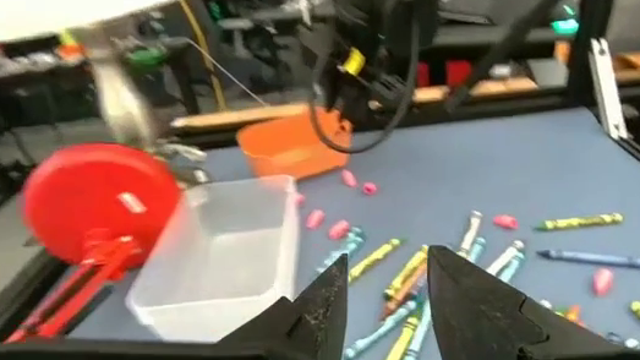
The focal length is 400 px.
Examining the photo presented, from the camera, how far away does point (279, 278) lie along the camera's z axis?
1.048 feet

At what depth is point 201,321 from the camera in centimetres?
32.1

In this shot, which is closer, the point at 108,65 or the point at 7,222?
the point at 108,65

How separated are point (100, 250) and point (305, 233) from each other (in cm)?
21.0

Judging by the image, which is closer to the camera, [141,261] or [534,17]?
[141,261]

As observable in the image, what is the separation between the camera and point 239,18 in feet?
9.84

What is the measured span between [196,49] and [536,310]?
2639 millimetres

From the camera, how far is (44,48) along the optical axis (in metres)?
2.30

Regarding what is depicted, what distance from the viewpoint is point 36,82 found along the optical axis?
195.7 cm

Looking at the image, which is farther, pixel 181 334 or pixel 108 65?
pixel 108 65

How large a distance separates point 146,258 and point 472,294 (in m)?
0.45

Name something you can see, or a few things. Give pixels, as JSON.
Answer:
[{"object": "clear plastic container", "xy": [230, 254]}]

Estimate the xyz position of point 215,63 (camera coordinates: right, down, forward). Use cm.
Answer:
(-68.4, -77.1, 269.5)

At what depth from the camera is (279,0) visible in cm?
106.5

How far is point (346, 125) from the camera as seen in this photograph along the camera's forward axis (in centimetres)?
57.9

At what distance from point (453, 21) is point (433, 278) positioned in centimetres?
101.3

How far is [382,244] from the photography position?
0.43m

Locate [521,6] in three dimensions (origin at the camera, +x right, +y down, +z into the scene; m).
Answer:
(0.487, -0.417, 0.939)
